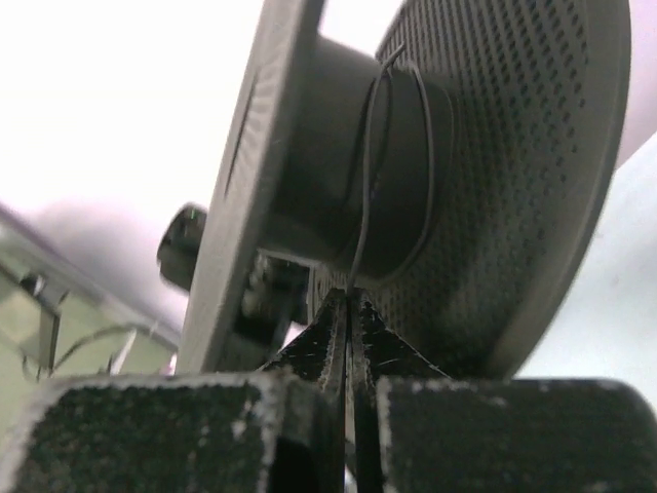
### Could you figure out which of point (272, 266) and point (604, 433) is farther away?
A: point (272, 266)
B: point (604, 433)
A

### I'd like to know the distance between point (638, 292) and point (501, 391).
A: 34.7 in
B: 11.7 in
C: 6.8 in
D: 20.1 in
D

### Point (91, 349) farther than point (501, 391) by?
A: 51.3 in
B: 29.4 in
B

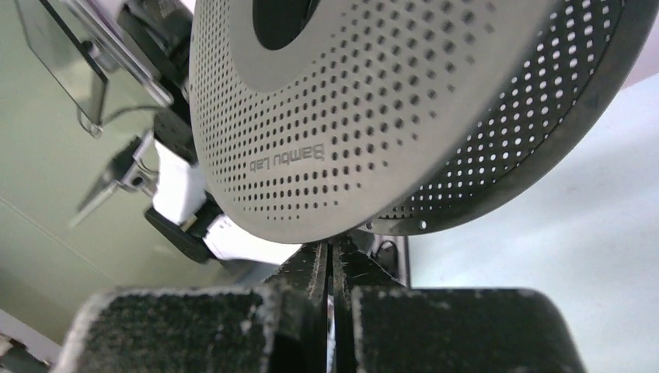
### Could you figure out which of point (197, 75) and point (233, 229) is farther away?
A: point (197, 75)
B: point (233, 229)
B

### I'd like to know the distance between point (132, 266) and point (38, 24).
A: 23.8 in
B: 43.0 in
B

